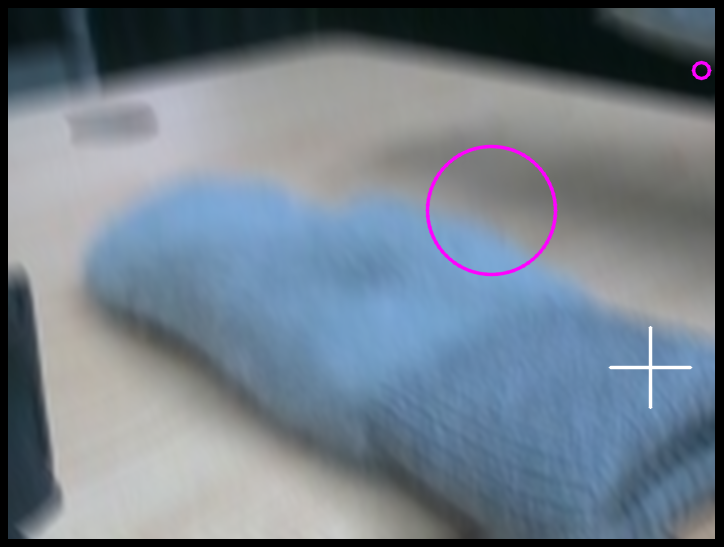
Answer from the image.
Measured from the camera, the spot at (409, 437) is 187 millimeters away.
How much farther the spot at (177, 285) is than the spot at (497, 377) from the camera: 63 millimeters.
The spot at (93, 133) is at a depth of 484 millimeters.
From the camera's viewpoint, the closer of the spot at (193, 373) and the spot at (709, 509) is the spot at (709, 509).
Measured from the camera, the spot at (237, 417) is 232 millimeters away.
